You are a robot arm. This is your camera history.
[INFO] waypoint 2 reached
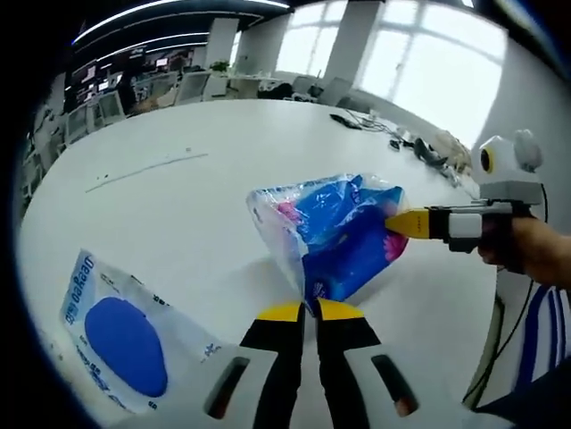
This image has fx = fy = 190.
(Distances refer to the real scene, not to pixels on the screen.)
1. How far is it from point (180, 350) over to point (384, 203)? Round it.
The direct distance between point (180, 350) and point (384, 203) works out to 22 cm.
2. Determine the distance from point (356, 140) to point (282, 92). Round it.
The segment joining point (356, 140) and point (282, 92) has a length of 195 cm.
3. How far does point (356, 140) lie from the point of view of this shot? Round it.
From where the picture was taken, point (356, 140) is about 59 cm away.
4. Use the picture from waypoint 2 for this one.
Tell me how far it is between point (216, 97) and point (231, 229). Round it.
In the real scene, point (216, 97) and point (231, 229) are separated by 510 cm, point to point.
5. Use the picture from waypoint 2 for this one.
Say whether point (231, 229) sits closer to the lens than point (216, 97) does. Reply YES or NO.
YES
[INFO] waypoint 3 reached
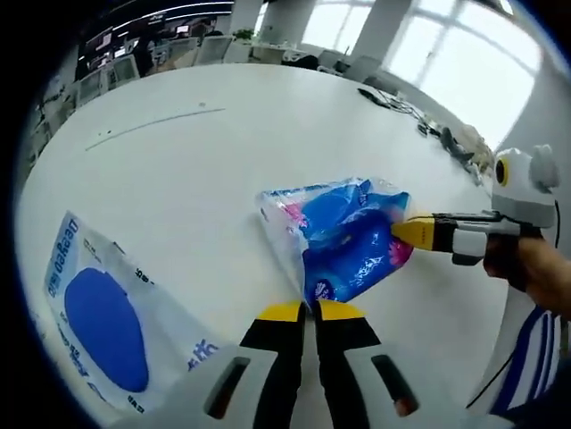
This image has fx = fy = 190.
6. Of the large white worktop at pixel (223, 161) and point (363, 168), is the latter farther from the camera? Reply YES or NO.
YES
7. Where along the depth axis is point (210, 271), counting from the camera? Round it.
The distance from the camera to point (210, 271) is 12 cm.
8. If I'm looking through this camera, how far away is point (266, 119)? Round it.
The camera sees point (266, 119) at a depth of 27 cm.
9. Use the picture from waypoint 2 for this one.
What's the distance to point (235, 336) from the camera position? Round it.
From where the picture was taken, point (235, 336) is about 13 cm away.
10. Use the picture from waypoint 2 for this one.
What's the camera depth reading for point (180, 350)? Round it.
The camera is separated from point (180, 350) by 10 cm.
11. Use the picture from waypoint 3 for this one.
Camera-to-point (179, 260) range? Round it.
Along the camera's viewing axis, point (179, 260) is 12 cm out.
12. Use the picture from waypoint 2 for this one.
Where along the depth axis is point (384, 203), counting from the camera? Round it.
Measured from the camera, point (384, 203) is 17 cm away.
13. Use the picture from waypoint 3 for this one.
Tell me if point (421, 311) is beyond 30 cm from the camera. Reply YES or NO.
NO
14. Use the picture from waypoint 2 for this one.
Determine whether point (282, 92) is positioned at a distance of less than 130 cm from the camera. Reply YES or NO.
NO
